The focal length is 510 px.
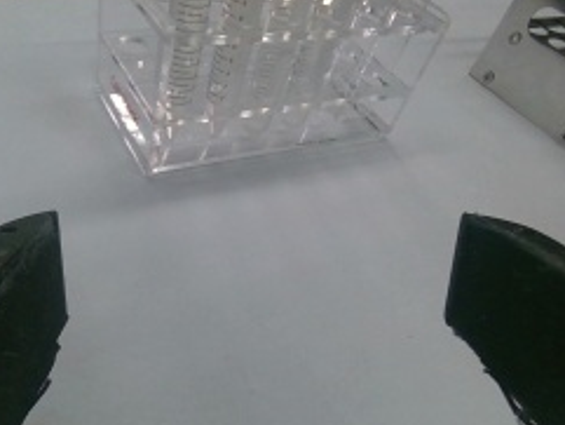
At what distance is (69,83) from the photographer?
272mm

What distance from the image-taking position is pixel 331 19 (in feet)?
0.789

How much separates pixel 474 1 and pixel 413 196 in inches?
13.88

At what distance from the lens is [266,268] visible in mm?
216

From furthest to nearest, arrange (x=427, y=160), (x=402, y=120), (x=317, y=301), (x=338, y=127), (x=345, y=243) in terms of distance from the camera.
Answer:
(x=402, y=120), (x=427, y=160), (x=338, y=127), (x=345, y=243), (x=317, y=301)

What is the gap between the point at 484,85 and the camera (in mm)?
407

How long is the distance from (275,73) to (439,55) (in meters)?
0.239

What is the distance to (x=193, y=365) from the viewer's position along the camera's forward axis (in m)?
0.173

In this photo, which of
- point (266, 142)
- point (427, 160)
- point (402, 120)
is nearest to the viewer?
point (266, 142)

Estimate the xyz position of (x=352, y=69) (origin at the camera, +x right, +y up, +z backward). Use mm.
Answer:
(34, 71, -264)

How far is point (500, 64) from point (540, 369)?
0.356 metres

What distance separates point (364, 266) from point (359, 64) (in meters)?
0.101

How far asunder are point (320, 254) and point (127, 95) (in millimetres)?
118

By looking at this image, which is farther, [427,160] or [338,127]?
[427,160]

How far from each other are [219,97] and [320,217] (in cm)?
7.4

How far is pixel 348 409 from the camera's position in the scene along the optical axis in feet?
0.589

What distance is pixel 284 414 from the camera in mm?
171

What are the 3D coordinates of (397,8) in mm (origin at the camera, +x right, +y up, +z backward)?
(56, 101, -269)

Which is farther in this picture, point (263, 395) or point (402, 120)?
point (402, 120)

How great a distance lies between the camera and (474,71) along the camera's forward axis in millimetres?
411

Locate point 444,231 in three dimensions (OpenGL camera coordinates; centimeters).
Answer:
(7.9, -1.0, -27.0)

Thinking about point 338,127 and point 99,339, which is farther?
point 338,127

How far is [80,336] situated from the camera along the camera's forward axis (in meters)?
0.167
